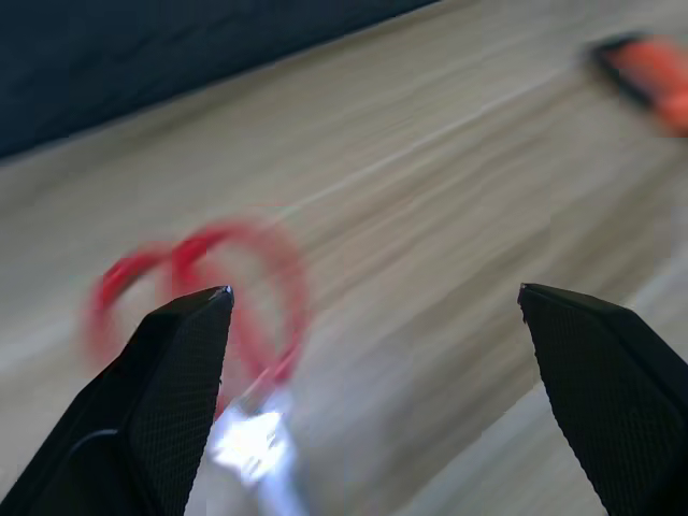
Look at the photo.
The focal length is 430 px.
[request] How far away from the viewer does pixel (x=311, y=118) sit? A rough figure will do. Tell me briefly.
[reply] Estimated at 10 inches.
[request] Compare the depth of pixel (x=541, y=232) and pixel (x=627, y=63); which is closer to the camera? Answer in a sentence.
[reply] Pixel (x=541, y=232) is nearer.
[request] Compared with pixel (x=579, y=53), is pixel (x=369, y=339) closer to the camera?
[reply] Yes
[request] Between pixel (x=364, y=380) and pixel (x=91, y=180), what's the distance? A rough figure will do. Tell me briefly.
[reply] ~7 inches
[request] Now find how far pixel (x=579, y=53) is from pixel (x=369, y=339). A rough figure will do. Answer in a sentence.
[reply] It's about 11 inches.
